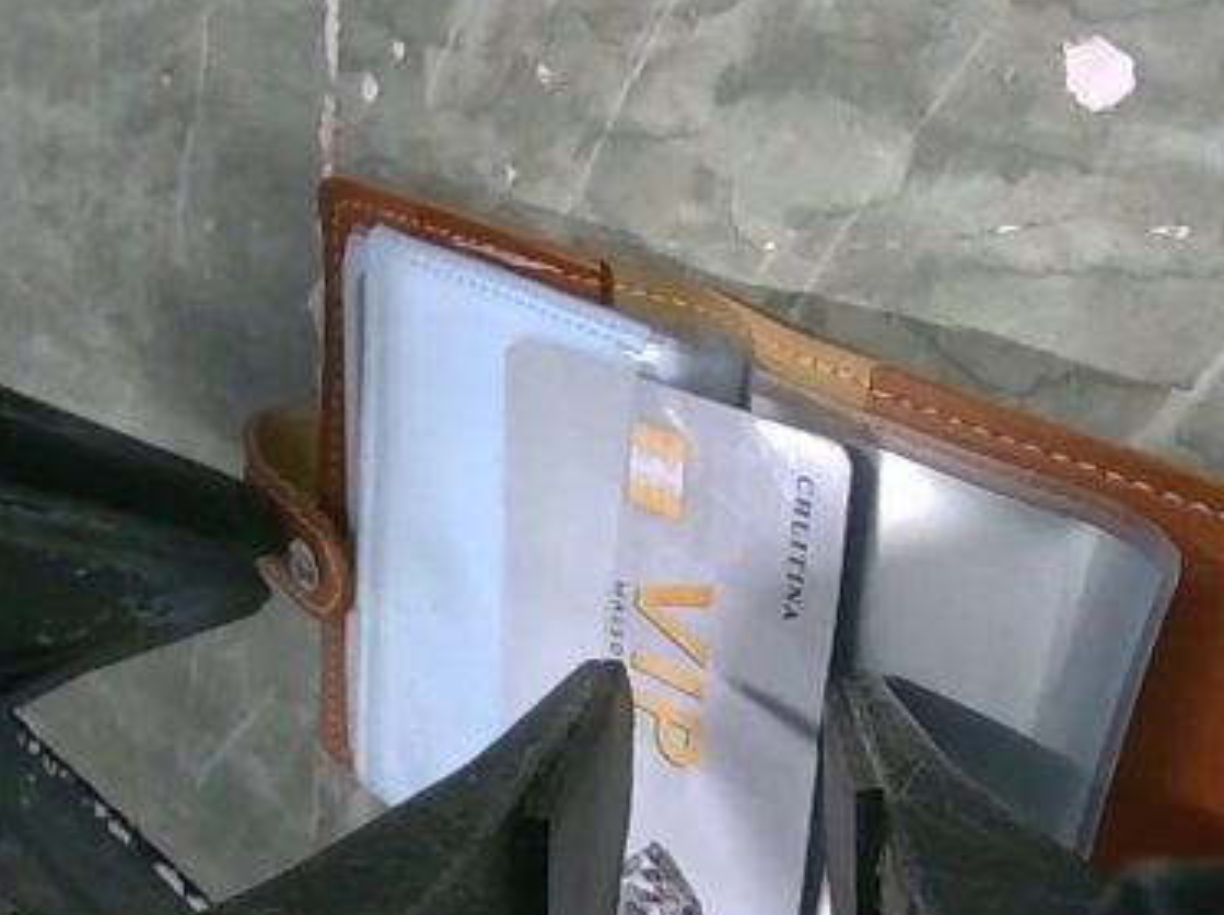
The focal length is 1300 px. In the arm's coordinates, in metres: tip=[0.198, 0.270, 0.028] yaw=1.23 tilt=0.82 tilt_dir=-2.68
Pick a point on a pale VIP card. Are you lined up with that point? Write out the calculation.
Pale VIP card: pixel (674, 549)
Where the gripper would land if lowered vertically: (769, 666)
Gap right in the picture: about -0.015 m
Gap up in the picture: about 0.012 m
Picture right, in the arm's axes = (cos(yaw), sin(yaw)) = (cos(1.23), sin(1.23)) = (0.334, 0.942)
Picture up, in the arm's axes = (-sin(yaw), cos(yaw)) = (-0.942, 0.334)
Move = gap right * picture right + gap up * picture up = -0.015 * (0.334, 0.942) + 0.012 * (-0.942, 0.334) = (-0.016, -0.010) m
New position = tip + move = (0.198, 0.270) + (-0.016, -0.010) = (0.182, 0.260) m
Distance to move = sqrt((-0.016)^2 + (-0.010)^2) = 0.019 m
Lined up (within 0.02 m)? 0.019 < 0.02, so yes
